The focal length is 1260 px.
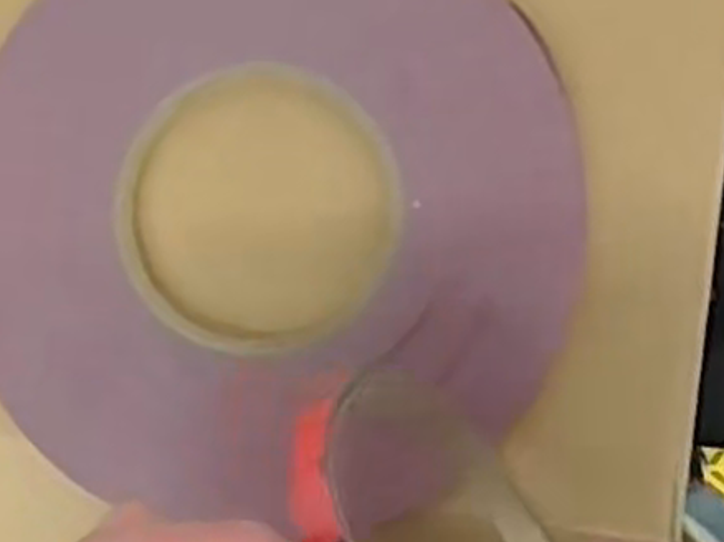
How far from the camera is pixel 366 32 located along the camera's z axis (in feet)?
1.163

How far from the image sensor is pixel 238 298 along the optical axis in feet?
1.192

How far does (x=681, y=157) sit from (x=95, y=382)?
0.179 metres

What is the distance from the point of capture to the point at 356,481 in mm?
347

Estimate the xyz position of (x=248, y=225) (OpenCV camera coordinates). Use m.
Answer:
(-0.032, -0.013, 0.362)

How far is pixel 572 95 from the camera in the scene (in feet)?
1.176

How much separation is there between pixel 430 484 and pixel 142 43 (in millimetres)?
148

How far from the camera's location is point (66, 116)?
0.363m

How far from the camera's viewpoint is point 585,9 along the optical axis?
0.358 metres

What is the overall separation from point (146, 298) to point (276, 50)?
80 millimetres

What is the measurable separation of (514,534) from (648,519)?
2.10 inches

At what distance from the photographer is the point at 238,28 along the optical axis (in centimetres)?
35.8

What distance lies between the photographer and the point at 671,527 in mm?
352

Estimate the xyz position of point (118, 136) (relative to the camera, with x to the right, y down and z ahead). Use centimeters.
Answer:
(-7.0, -3.9, 36.3)

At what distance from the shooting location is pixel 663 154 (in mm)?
359

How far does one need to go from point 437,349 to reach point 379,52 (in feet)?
0.280

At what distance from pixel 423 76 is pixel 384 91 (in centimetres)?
1.2

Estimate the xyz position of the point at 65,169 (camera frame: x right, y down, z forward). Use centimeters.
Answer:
(-8.6, -3.0, 36.4)
